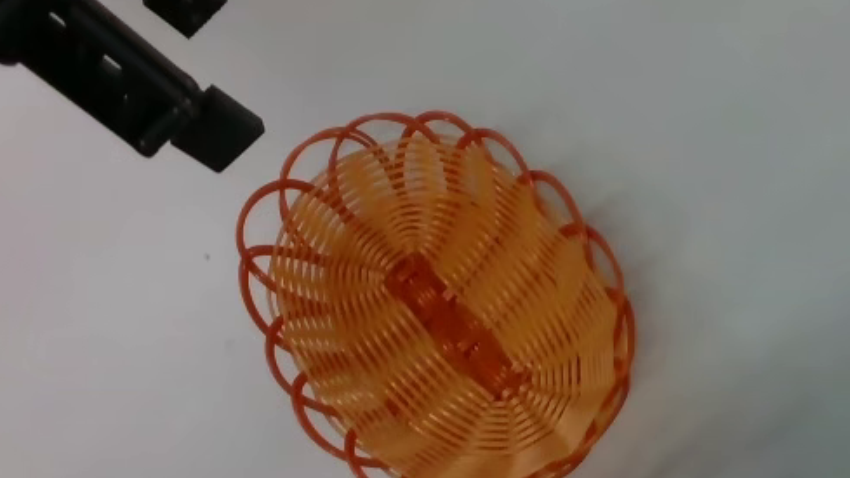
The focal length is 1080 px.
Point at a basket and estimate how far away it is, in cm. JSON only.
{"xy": [438, 331], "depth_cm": 34.3}
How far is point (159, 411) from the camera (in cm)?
39.4
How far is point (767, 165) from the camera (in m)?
0.36
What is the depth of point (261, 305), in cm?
39.1
